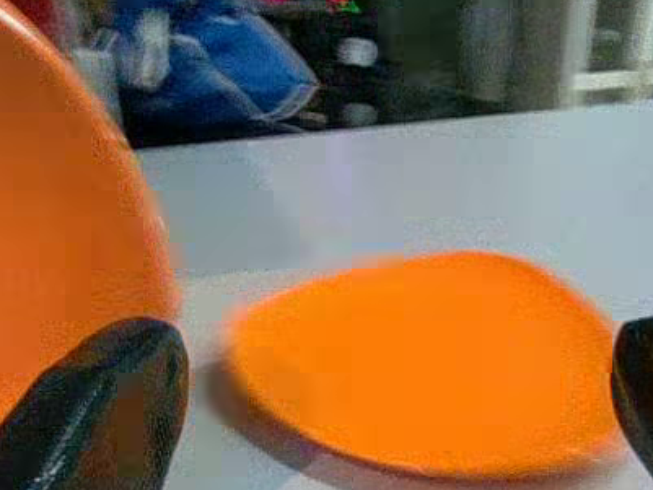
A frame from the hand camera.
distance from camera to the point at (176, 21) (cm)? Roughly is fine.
93 centimeters
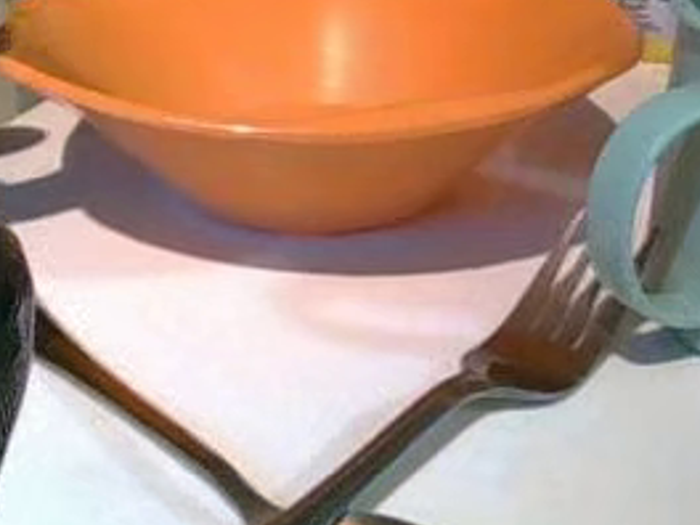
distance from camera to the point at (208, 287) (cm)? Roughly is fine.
28 centimeters
